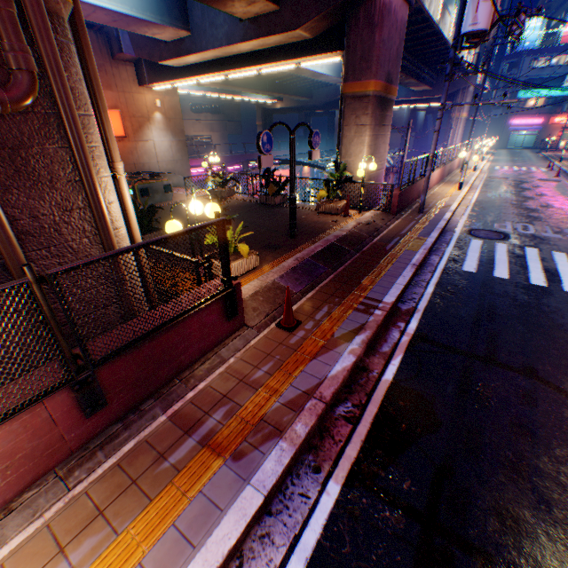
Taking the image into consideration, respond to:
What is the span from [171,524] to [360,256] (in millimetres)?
7502

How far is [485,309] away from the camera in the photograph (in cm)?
633

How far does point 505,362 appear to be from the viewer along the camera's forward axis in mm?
4871

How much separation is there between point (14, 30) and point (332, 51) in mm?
12990

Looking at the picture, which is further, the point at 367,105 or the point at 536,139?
the point at 536,139

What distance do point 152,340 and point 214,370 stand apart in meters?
1.14

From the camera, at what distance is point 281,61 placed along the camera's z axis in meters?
13.7

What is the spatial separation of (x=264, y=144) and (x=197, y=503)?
729 cm

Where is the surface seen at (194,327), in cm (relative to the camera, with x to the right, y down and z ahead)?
(-139, 68, 441)

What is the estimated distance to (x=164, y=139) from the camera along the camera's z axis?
73.3 feet

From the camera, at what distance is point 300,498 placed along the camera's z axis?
3098 mm

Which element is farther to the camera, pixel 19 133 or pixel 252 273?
pixel 252 273

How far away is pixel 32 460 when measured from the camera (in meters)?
2.97

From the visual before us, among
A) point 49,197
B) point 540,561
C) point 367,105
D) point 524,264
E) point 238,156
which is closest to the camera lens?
point 540,561

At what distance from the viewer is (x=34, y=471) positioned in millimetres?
3018

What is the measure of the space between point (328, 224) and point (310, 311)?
598cm

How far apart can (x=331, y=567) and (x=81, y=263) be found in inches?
144

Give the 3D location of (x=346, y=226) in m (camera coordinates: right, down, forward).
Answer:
(2.32, -2.12, 10.52)

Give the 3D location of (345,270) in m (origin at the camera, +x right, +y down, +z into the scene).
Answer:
(1.68, -0.38, 7.75)

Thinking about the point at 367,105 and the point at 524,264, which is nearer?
the point at 524,264

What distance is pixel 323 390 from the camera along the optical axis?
4.13m

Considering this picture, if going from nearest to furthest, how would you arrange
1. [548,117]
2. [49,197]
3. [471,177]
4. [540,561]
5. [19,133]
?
[540,561]
[19,133]
[49,197]
[471,177]
[548,117]

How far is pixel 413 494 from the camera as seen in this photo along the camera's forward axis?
10.2 ft
